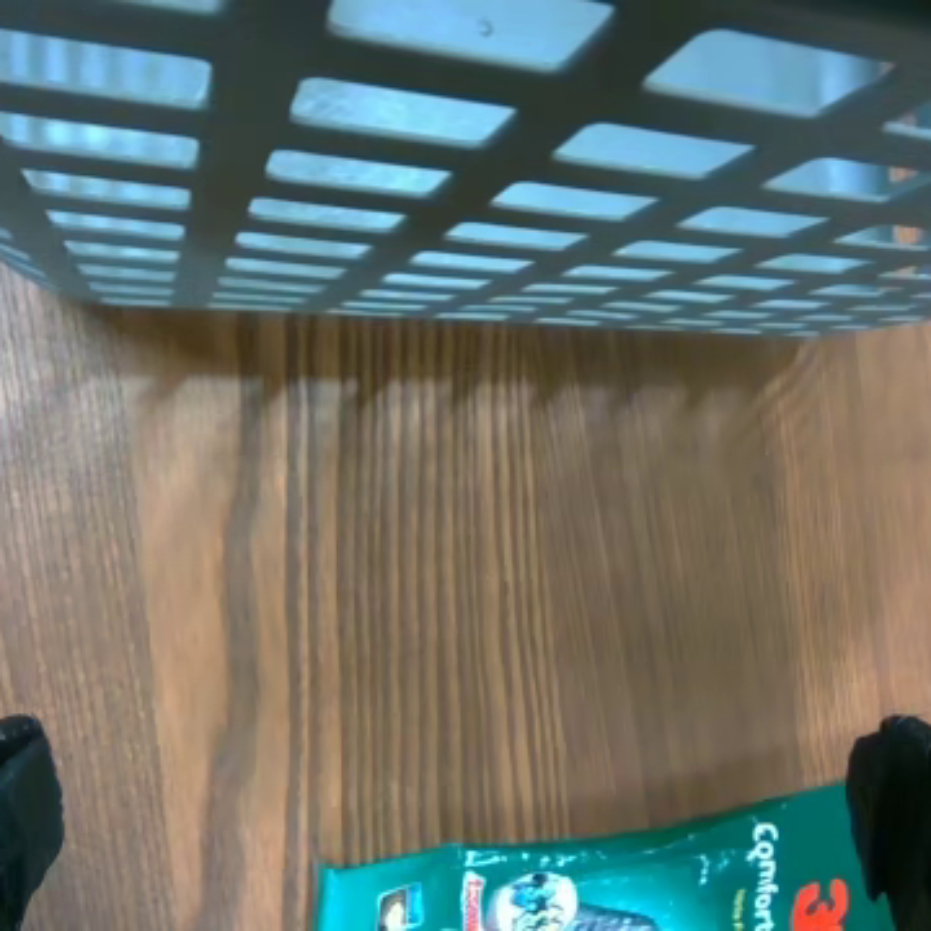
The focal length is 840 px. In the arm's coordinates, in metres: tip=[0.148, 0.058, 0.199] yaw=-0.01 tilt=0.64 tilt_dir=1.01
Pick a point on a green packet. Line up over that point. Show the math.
Green packet: pixel (748, 870)
Where the gripper would land: (239, 606)
Gap right in the image ≈ 0.204 m
Gap up in the image ≈ -0.111 m
Image right, in the arm's axes = (cos(yaw), sin(yaw)) = (cos(-0.01), sin(-0.01)) = (1.000, -0.010)
Image up, in the arm's axes = (-sin(yaw), cos(yaw)) = (0.010, 1.000)
Move = gap right · image right + gap up · image up = 0.204 · (1.000, -0.010) + (-0.111) · (0.010, 1.000) = (0.203, -0.113) m
New position = tip + move = (0.148, 0.058) + (0.203, -0.113) = (0.351, -0.055) m
Length of the move = √(0.203² + (-0.113)²) = 0.232 m
Lined up already (within 0.02 m)? 0.232 ≥ 0.02, so no
